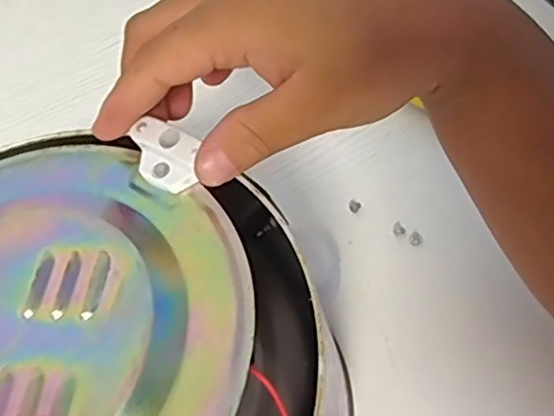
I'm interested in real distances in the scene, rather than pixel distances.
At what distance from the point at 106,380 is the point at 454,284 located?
0.236 m

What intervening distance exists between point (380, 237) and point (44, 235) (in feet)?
0.732

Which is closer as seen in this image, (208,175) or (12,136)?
(208,175)

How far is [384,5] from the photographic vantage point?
0.647 feet

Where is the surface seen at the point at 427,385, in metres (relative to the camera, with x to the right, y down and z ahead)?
(0.086, 0.101, 0.354)

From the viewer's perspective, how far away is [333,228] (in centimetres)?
41.4

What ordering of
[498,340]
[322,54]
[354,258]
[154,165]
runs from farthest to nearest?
[354,258]
[498,340]
[154,165]
[322,54]

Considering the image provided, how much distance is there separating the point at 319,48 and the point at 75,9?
1.383ft

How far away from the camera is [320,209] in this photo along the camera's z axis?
0.419 metres

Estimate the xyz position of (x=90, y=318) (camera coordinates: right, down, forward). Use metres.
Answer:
(-0.060, 0.036, 0.221)

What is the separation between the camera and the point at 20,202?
9.90 inches

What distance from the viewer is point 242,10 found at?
20.0cm

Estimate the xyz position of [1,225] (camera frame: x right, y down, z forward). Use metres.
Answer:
(-0.100, 0.005, 0.247)

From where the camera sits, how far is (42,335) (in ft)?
0.725

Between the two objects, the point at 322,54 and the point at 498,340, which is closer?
the point at 322,54

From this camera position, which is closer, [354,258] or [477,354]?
[477,354]

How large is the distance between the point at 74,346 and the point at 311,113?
0.108 metres

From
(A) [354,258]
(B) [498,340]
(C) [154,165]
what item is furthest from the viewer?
(A) [354,258]

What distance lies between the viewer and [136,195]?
247 mm

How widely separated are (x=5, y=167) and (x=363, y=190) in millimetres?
227

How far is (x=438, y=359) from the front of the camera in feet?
1.180

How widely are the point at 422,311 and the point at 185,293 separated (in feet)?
0.653

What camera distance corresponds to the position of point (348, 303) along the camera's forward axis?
388 mm
